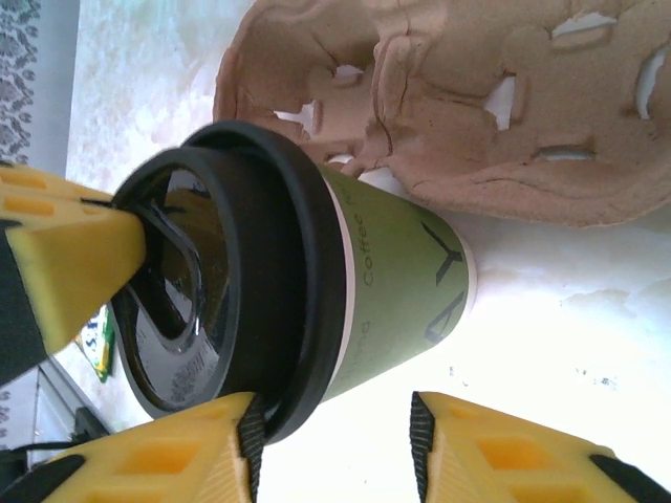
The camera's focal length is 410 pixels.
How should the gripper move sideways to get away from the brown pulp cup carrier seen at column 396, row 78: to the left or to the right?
left
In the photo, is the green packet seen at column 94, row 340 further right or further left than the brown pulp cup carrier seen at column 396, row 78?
left
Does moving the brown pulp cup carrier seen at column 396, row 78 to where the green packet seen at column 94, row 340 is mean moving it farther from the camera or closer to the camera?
farther
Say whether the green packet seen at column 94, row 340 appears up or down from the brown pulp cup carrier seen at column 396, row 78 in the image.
down
